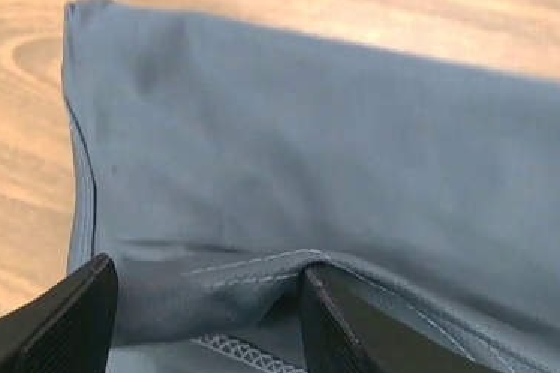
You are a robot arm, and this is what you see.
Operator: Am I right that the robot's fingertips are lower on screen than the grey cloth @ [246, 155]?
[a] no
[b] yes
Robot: b
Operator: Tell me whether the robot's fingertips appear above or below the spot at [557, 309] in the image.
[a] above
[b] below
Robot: a
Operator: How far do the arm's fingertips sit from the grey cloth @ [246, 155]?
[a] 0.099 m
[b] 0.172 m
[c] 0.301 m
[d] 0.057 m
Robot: d
